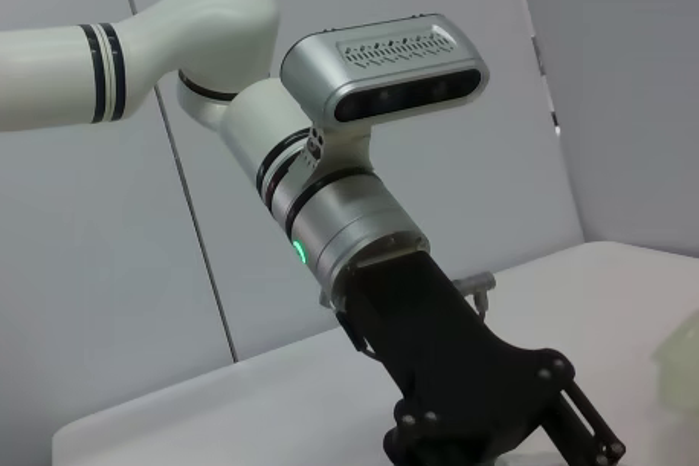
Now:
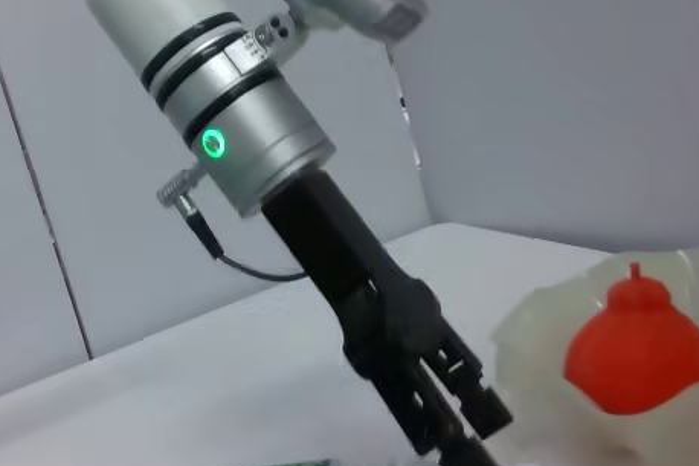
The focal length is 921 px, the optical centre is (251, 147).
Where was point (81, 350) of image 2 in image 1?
[226, 352]
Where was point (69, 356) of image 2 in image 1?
[215, 357]
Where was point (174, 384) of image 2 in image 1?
[318, 390]
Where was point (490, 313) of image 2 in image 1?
[649, 334]
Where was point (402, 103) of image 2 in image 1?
[553, 117]
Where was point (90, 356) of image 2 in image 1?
[235, 359]
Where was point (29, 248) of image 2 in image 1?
[178, 252]
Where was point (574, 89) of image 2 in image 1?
out of view
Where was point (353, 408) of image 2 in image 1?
hidden
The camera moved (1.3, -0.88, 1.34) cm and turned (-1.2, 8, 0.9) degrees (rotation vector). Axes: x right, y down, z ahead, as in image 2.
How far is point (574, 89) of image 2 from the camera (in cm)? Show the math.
In image 1: out of view, so can't triangulate
Estimated depth ≈ 77.5 cm
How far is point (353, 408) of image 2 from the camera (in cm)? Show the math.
In image 1: hidden, so can't triangulate
Estimated depth ≈ 63.9 cm
